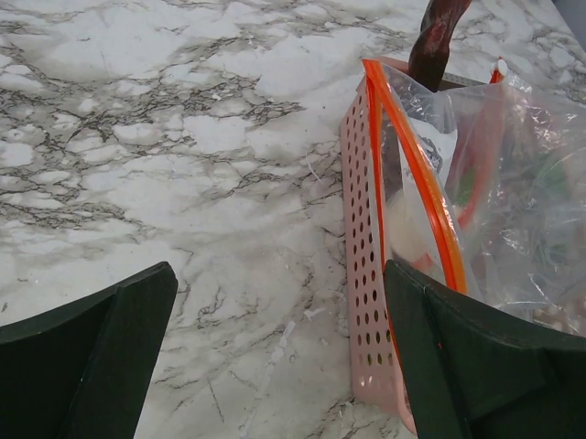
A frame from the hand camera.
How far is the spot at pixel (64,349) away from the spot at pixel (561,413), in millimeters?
94 mm.
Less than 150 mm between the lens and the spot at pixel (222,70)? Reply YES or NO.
NO.
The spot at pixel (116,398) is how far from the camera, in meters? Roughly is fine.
0.10 m.
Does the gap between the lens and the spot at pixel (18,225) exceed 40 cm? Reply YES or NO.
NO.
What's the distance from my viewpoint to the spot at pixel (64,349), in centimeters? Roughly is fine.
8 cm.
